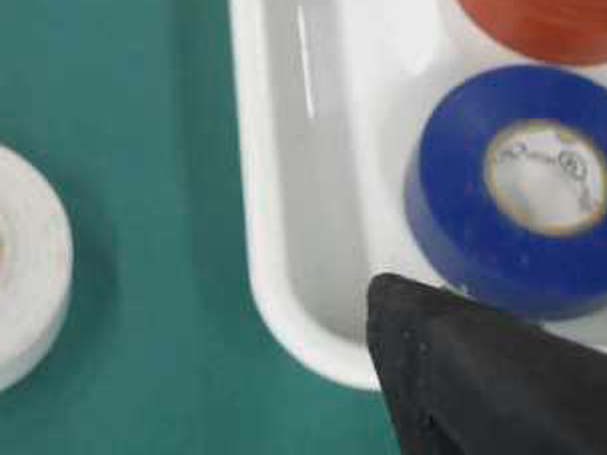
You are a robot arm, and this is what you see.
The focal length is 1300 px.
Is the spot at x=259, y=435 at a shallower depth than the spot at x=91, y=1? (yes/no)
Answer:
yes
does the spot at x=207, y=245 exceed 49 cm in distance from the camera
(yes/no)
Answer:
no
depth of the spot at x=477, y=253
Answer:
about 36.0 cm
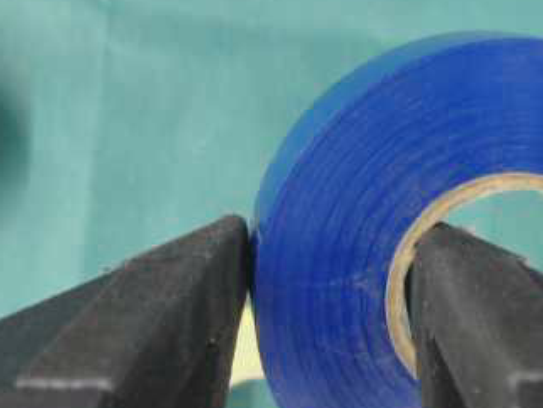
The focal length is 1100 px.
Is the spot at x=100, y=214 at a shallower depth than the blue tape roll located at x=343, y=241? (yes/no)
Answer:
no
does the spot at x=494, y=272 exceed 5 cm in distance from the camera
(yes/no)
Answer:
yes
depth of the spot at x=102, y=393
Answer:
about 9.3 cm
